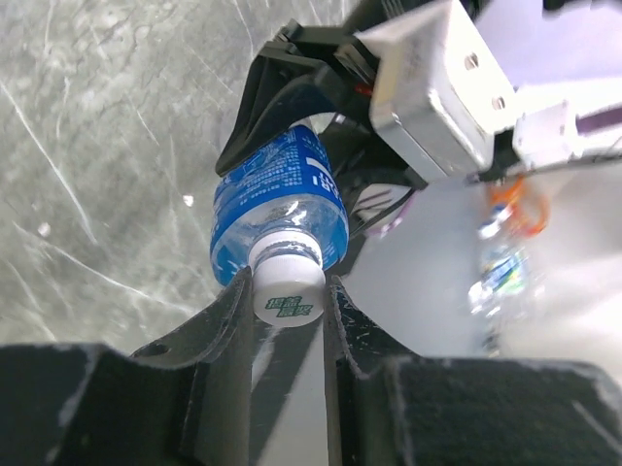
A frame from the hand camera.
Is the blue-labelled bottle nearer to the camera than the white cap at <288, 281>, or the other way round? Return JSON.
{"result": "white cap"}
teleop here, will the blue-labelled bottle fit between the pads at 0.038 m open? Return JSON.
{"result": false}
